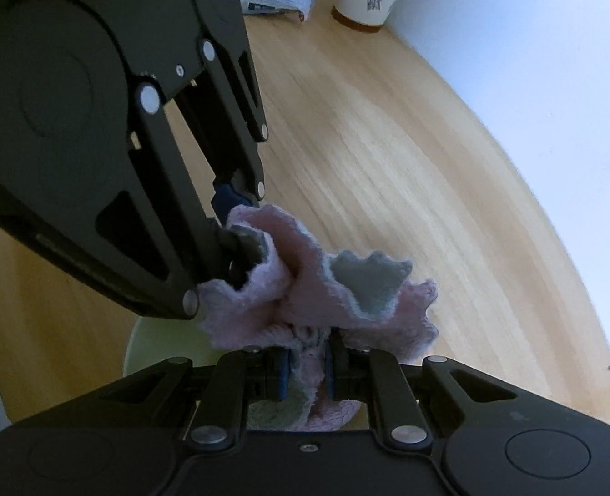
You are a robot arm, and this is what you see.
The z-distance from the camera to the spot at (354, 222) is 26.1 centimetres.
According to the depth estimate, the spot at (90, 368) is 17.4 centimetres from the camera.
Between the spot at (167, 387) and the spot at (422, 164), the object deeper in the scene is the spot at (422, 164).
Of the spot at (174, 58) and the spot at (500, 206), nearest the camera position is the spot at (174, 58).
